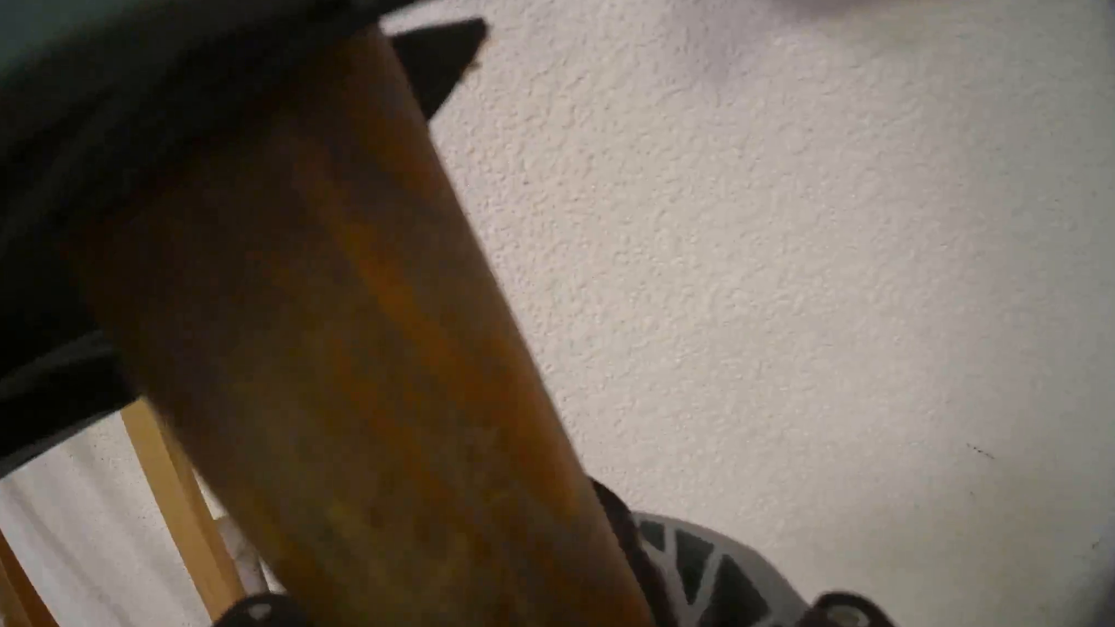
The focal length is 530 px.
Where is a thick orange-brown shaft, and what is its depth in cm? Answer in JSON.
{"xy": [295, 289], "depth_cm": 5.2}
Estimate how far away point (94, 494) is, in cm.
40.4
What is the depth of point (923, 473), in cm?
24.5
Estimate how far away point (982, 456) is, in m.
0.23
